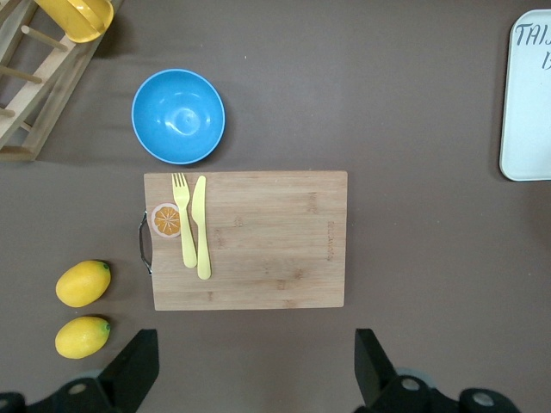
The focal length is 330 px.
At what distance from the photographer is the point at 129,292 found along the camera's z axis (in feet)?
1.91

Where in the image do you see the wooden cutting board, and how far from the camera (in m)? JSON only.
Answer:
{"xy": [250, 239], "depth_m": 0.557}

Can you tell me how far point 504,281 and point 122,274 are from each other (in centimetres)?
67.9

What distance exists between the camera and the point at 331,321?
1.973 feet

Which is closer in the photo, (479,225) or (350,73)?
(350,73)

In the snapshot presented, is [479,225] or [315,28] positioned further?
[479,225]

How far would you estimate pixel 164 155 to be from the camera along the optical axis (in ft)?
1.64

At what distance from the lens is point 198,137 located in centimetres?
52.3

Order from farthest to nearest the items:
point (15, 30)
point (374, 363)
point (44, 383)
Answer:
point (44, 383) → point (15, 30) → point (374, 363)

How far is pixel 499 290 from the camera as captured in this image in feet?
1.97

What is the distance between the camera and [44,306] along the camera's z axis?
0.58 meters

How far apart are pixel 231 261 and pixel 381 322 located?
11.61 inches

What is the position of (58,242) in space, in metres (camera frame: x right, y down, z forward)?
(-0.373, 0.054, 0.563)

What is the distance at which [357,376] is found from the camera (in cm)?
14.4

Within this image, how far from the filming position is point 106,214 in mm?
557

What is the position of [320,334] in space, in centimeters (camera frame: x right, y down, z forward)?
(7.7, 22.5, 60.5)

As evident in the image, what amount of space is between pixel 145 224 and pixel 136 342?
45.8 centimetres

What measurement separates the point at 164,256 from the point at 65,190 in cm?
19.6
